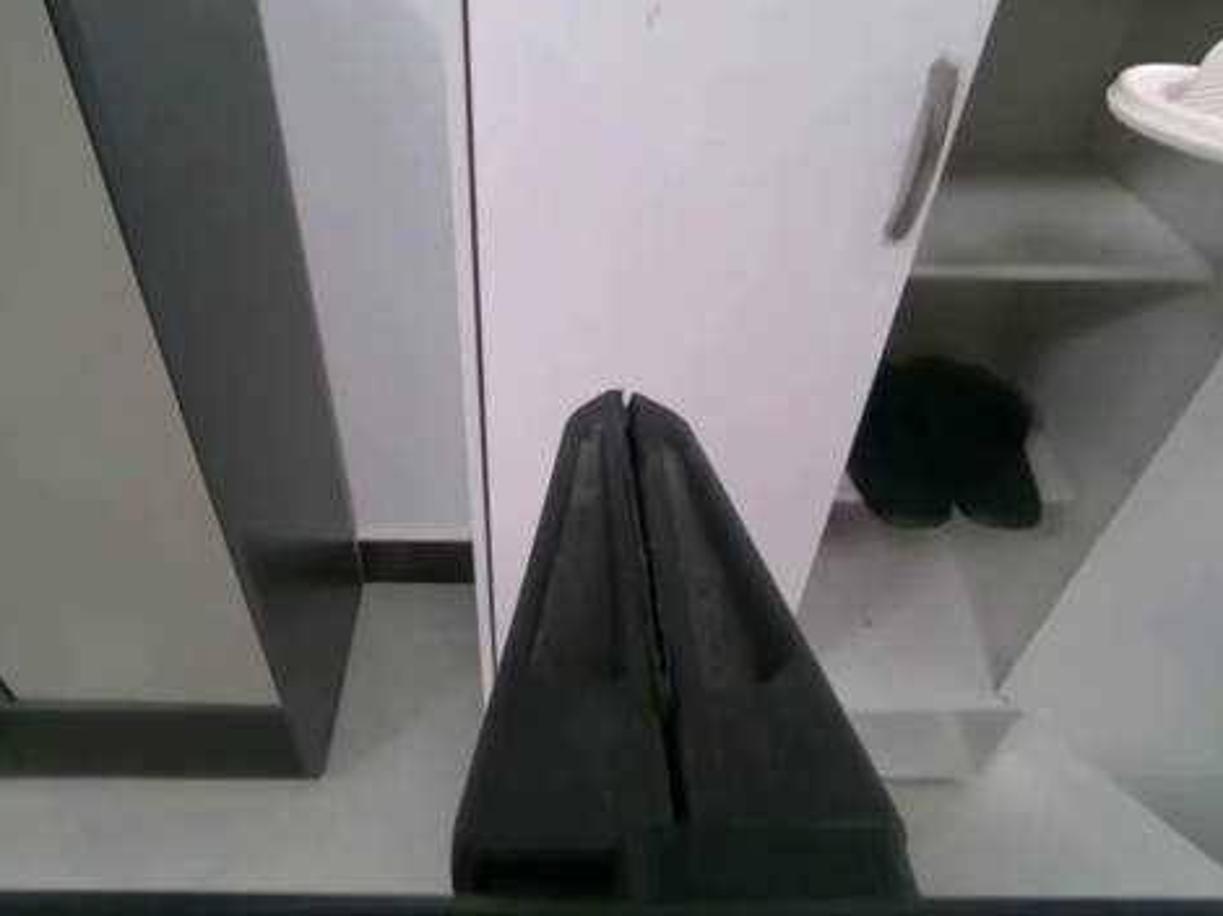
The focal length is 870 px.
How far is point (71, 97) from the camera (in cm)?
46.1
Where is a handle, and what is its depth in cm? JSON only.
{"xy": [943, 71], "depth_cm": 44.9}
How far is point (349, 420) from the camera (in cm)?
101.7
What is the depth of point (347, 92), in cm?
76.4
